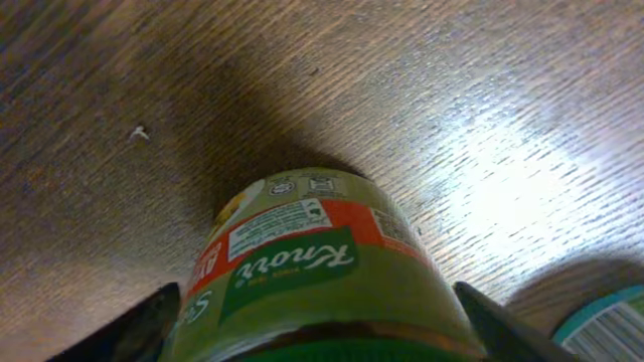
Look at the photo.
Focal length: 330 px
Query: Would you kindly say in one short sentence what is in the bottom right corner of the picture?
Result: It is a partly visible rounded object with a green rim and a grey inner area.
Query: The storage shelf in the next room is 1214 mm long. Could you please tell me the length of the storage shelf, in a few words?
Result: 1214 mm
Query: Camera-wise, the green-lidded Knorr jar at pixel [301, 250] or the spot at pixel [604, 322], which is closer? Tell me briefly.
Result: Closer: the green-lidded Knorr jar
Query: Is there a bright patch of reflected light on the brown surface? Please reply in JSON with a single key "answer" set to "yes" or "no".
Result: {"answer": "yes"}
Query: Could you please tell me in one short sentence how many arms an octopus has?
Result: An octopus has eight arms.
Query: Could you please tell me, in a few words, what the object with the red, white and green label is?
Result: A Knorr container
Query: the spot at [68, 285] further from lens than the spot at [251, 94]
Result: yes
